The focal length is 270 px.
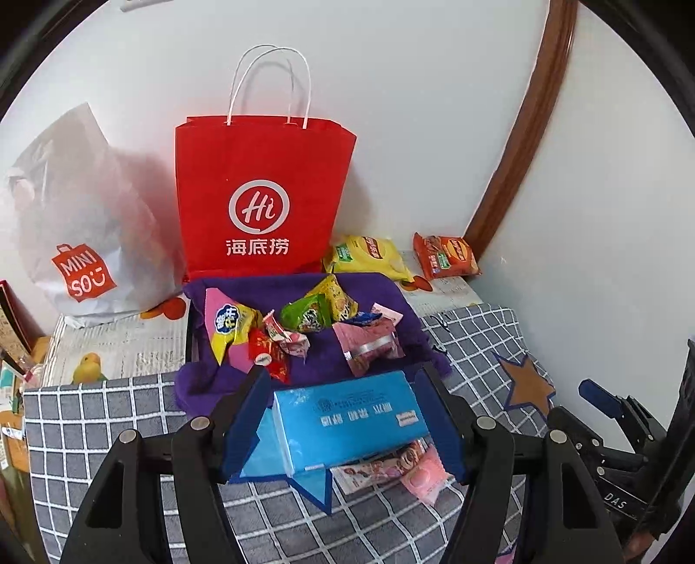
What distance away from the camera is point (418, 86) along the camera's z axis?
13.68 inches

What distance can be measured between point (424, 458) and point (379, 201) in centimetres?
46.8

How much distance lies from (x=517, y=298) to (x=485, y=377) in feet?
1.042

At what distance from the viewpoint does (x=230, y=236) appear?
348 mm

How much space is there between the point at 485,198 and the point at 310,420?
67.1cm

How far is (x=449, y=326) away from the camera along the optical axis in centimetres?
46.7

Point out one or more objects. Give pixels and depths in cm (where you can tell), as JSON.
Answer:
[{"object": "red paper bag", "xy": [260, 195], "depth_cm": 32.0}, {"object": "blue tissue pack", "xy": [347, 423], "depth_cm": 24.4}, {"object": "white plastic bag", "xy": [82, 242]}]

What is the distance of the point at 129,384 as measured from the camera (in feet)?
0.795

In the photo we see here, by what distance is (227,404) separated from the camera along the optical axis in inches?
3.24

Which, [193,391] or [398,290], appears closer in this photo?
[193,391]

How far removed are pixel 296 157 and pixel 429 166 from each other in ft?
1.080

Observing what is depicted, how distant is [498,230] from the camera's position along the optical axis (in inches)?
24.39

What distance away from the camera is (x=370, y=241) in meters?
0.539

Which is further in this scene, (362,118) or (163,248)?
(362,118)

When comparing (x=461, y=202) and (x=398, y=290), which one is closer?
(x=398, y=290)

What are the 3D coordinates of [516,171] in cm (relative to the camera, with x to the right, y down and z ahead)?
(43.4, -32.6, 50.4)

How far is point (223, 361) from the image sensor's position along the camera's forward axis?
295mm

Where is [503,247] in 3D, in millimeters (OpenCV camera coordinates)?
(432, -147, 613)
